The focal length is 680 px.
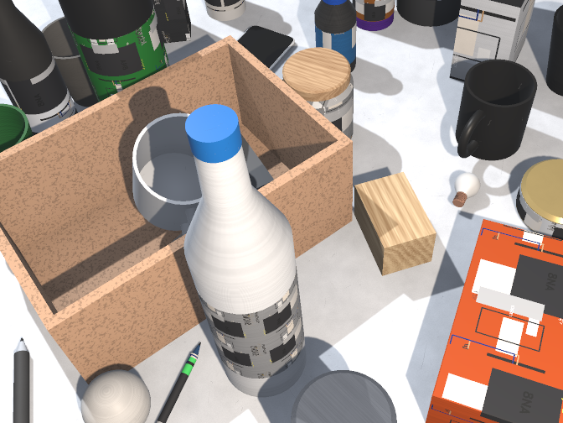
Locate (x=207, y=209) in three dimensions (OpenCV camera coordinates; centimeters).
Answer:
(-4.7, -0.1, 42.8)

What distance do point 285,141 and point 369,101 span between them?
0.487 feet

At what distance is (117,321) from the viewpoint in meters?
0.564

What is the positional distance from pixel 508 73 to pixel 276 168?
0.890ft

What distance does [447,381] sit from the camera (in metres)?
0.528

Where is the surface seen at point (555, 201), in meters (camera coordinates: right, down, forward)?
(0.268, -0.010, 0.657)

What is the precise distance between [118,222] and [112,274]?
64 mm

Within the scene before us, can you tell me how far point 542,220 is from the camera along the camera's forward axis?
2.148ft

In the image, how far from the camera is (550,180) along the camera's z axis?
672 mm

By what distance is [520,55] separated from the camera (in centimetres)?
83.9

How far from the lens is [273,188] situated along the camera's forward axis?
58.5 centimetres

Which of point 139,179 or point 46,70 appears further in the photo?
point 46,70

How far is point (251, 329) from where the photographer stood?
1.629 feet

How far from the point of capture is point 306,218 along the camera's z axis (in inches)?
25.42

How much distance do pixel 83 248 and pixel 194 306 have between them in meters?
0.159

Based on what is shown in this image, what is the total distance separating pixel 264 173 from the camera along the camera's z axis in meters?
0.694

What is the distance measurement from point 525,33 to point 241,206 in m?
0.564

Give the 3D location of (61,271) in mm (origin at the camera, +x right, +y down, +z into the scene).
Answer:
(-222, 60, 692)

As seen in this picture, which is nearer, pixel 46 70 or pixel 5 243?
pixel 5 243

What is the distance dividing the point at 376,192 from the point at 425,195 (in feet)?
0.262
